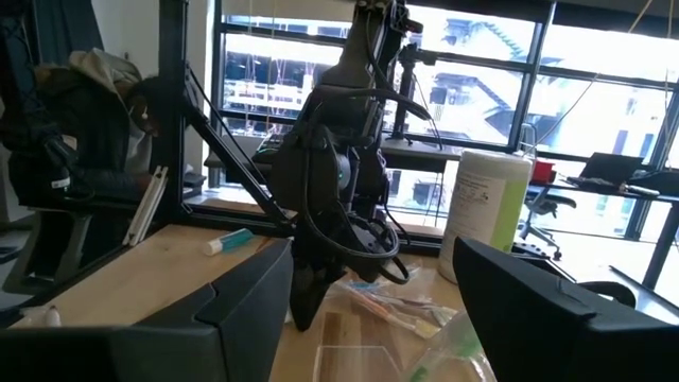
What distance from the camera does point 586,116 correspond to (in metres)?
3.454

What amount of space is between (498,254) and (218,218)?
0.645 metres

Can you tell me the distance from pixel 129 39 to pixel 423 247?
3353mm

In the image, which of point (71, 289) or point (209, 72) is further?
point (209, 72)

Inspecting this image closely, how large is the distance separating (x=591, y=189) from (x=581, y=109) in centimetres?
171.4

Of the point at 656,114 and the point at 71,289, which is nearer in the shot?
the point at 71,289

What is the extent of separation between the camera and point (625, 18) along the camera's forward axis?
10.554ft

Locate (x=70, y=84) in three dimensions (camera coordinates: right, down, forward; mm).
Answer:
(-826, -317, 1015)

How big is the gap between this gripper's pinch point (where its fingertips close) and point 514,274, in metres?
0.042

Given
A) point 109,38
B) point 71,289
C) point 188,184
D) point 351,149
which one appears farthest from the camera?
point 109,38

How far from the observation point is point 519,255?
676mm

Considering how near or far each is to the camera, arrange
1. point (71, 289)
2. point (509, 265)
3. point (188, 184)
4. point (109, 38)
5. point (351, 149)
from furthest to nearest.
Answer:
point (109, 38), point (188, 184), point (71, 289), point (351, 149), point (509, 265)

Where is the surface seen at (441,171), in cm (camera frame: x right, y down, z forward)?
(31.3, -6.3, 113.0)

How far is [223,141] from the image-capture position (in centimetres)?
64.4

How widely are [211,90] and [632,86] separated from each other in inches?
163.91

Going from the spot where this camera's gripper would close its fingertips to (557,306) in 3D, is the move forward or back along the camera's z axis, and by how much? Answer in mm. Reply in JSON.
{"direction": "back", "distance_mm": 46}

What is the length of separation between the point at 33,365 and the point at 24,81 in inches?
32.03

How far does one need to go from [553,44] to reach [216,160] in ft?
12.097

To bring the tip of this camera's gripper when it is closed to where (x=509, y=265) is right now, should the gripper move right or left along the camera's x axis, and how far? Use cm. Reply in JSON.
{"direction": "right", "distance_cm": 2.9}

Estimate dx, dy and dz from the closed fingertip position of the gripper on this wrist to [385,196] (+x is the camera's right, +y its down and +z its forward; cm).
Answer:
(6.2, -0.7, 53.2)

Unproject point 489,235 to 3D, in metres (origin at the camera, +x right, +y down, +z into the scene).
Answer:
(0.219, 0.068, 0.527)

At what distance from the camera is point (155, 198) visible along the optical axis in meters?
0.599

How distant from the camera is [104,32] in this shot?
2.846 meters

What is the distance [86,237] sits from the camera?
1060mm

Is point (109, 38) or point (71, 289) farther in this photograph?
point (109, 38)

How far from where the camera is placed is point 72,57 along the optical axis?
1.071 metres

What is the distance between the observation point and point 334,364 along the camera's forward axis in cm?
35.3
